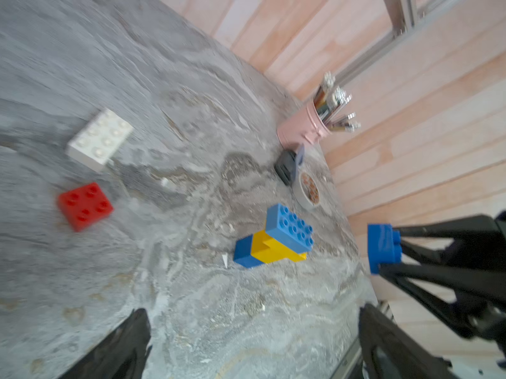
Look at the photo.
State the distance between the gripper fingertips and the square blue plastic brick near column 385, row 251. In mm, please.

135 millimetres.

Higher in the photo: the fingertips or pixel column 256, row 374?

The fingertips.

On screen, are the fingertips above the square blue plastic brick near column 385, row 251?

No.

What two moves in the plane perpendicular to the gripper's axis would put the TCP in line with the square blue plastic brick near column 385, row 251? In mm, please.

Right by 109 millimetres; down by 32 millimetres.

